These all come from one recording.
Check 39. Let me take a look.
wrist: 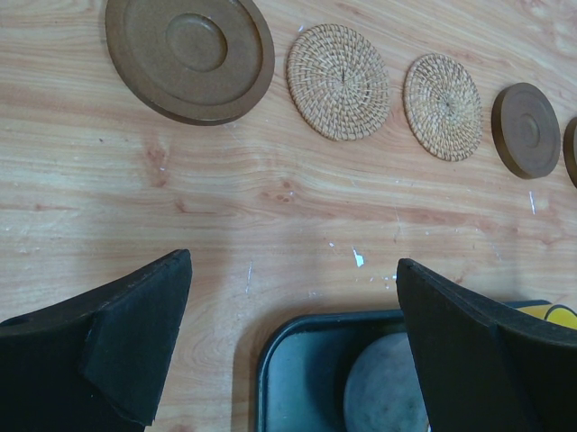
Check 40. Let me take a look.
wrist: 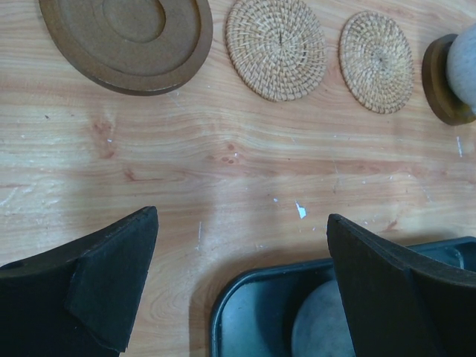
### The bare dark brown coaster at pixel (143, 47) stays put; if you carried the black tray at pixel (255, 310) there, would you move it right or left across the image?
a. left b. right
a

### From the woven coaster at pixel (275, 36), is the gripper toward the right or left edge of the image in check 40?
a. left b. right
a

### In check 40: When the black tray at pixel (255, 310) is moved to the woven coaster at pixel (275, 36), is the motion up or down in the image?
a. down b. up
b

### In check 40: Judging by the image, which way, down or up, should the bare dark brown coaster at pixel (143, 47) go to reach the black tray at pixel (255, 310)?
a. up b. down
b

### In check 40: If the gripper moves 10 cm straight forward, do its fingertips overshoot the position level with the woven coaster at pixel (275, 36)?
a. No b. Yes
a

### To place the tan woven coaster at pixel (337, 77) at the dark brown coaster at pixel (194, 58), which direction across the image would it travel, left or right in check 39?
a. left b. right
a

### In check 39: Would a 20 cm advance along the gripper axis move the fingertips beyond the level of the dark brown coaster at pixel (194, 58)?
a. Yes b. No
a

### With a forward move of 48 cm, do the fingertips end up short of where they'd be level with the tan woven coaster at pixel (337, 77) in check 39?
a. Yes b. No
b

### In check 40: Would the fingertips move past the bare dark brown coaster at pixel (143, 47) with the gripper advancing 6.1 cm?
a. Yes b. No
b

